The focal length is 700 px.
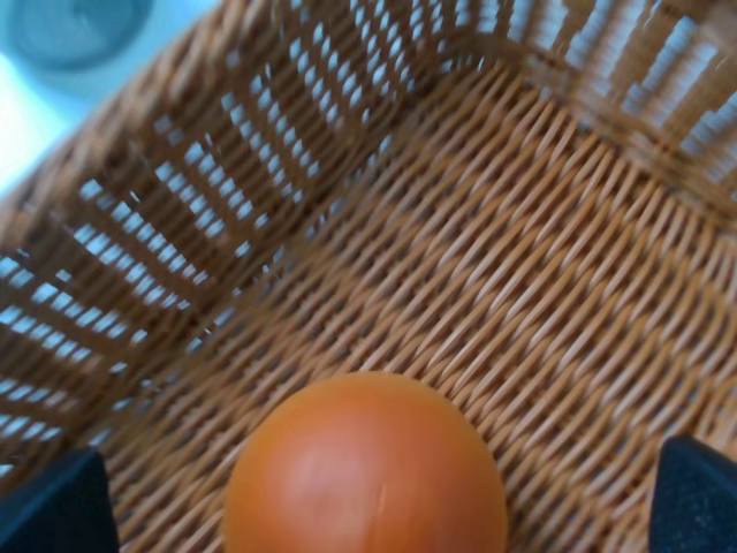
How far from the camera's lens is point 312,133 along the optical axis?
198 millimetres

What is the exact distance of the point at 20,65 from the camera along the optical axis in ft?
0.747

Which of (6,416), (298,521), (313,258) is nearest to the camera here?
(298,521)

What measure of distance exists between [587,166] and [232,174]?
10.6cm

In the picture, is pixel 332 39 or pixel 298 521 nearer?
pixel 298 521

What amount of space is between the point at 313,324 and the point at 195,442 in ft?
0.149

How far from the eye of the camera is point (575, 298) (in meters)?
0.201

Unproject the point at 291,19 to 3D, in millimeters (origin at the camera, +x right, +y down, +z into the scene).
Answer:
(-19, -63, 172)

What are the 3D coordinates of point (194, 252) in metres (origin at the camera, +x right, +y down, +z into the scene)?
(-0.048, -0.007, 0.190)

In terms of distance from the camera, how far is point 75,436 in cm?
19.3

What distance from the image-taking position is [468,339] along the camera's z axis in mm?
199

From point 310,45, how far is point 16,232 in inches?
3.29

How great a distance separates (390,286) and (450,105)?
0.203 ft

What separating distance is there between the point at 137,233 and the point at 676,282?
14.8 centimetres

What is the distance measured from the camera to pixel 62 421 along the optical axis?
18.8 centimetres

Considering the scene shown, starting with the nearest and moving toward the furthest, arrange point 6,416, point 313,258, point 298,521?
1. point 298,521
2. point 6,416
3. point 313,258

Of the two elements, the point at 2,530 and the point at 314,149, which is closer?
the point at 2,530

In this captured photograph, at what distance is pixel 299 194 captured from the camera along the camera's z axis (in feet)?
0.675

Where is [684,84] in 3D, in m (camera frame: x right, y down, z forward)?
(0.084, -0.052, 0.190)

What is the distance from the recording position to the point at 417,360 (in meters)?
0.198

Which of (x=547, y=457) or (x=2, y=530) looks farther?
(x=547, y=457)

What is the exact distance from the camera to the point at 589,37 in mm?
200

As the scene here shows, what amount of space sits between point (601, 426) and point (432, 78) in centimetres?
11.6
